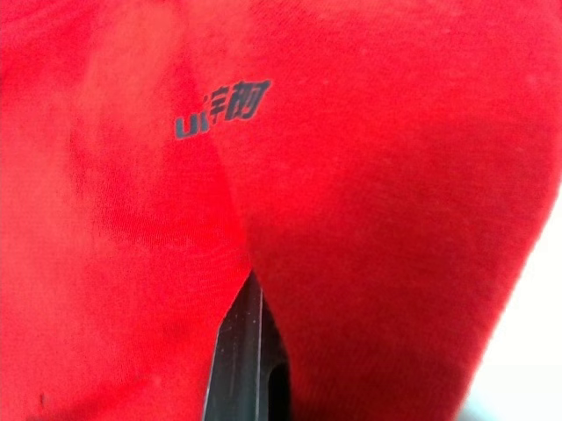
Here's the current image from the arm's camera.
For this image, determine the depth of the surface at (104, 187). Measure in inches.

4.5 inches

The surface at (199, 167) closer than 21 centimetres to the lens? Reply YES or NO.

YES

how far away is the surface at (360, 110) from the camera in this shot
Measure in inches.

2.9 inches

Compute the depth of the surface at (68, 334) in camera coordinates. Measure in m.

0.112 metres

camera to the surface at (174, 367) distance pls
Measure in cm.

9.5 centimetres

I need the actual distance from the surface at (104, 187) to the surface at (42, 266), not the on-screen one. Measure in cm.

3.7 centimetres

